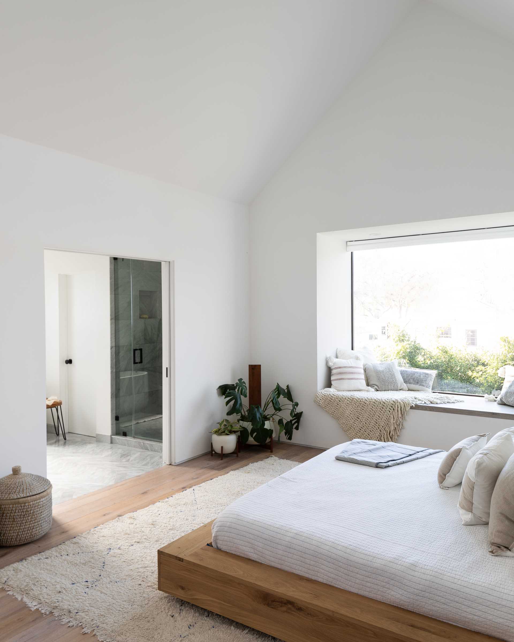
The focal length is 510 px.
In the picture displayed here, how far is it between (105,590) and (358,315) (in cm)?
400

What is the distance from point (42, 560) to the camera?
282 centimetres

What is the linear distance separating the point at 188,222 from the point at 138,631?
3.38m

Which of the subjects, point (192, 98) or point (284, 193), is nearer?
point (192, 98)

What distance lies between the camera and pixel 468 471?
2301mm

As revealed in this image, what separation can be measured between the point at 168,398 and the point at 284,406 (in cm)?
133

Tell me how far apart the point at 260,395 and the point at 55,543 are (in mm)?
2555

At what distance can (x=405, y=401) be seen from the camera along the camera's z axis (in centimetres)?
461

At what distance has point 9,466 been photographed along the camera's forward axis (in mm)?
3254

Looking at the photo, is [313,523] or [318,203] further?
[318,203]

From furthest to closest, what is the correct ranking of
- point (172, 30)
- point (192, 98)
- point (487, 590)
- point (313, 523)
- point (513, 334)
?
point (513, 334) > point (192, 98) > point (172, 30) > point (313, 523) > point (487, 590)

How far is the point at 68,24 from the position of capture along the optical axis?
9.36 ft

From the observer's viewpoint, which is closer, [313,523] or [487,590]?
[487,590]

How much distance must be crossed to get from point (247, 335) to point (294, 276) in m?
0.82

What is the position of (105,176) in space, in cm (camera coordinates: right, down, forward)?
(-115, -110, 391)

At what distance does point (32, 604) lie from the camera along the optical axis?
7.95 feet

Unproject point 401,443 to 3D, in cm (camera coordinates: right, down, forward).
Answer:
(132, 112, 471)

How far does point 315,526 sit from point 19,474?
74.5 inches

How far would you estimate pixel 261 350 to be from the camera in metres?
5.50

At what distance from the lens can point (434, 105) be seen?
439 centimetres

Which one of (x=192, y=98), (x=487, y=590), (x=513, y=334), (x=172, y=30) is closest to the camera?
(x=487, y=590)

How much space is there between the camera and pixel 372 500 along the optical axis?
8.20 feet

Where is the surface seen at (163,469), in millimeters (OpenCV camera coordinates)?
(-804, 1286, 4445)
